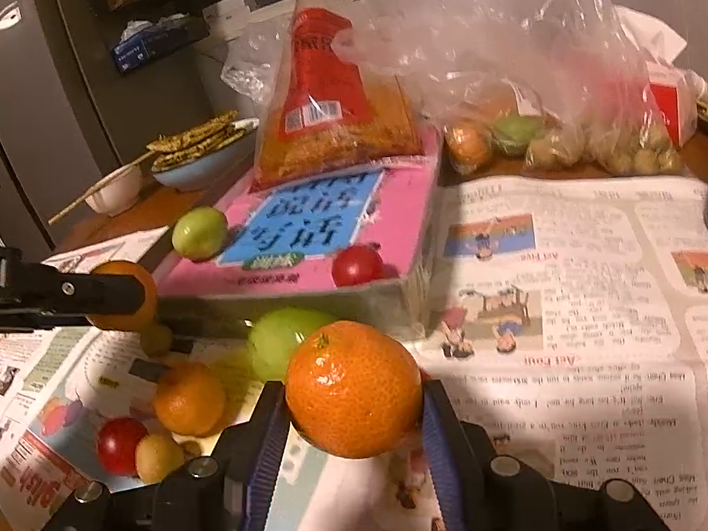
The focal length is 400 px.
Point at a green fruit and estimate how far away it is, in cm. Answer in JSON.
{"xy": [275, 334], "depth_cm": 17.2}
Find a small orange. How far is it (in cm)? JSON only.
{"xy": [351, 380], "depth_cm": 10.0}
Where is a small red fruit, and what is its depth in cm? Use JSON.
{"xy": [118, 439], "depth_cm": 16.2}
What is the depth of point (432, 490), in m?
0.14
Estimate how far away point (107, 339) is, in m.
0.28
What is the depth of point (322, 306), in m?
0.19
